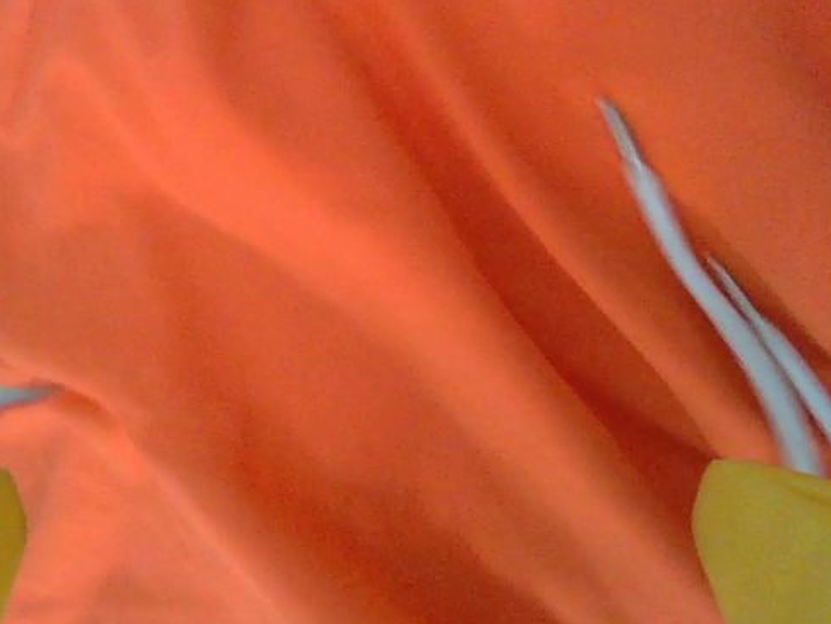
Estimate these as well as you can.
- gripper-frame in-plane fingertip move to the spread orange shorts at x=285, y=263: left 2.2 centimetres and down 3.0 centimetres
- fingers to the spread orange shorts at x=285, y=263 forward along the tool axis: 12.8 centimetres
